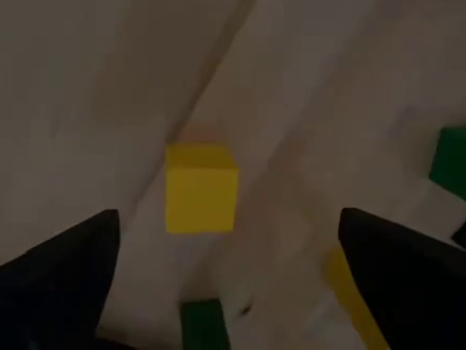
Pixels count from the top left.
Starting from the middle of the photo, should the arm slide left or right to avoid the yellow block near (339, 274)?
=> left
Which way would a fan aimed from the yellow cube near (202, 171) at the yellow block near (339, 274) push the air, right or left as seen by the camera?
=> right
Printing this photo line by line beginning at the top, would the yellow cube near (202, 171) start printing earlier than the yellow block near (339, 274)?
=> yes
